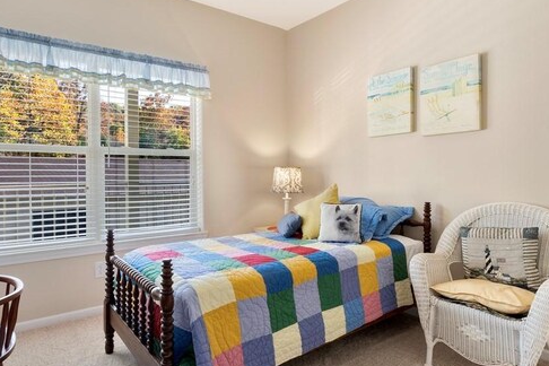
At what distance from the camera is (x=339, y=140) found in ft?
11.8

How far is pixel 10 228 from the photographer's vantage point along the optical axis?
8.65 ft

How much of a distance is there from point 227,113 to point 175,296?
2.33 metres

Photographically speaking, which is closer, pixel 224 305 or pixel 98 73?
pixel 224 305

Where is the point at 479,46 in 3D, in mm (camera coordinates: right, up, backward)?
(1430, 954, -2576)

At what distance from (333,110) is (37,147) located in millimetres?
2586

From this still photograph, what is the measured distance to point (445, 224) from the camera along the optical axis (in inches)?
111

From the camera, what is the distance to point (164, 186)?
3.38 metres

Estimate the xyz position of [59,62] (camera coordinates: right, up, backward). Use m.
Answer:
(-1.63, 0.91, -2.70)

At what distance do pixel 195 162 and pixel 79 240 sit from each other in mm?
1218

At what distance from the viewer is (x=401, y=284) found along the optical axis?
264cm

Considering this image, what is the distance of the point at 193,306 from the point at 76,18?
8.16 ft

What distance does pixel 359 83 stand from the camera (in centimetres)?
337

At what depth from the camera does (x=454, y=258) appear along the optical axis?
2.59 meters

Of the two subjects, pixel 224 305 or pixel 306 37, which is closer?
pixel 224 305

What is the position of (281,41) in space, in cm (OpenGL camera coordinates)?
(8, 162, -412)

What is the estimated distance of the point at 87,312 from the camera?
2934 mm

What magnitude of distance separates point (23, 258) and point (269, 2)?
2997mm

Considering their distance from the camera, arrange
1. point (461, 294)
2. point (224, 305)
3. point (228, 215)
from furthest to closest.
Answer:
point (228, 215) → point (461, 294) → point (224, 305)

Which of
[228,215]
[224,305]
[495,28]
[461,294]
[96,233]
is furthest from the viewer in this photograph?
[228,215]

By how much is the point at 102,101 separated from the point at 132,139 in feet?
1.31

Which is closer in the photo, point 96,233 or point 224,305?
point 224,305

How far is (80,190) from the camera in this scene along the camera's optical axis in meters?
2.94
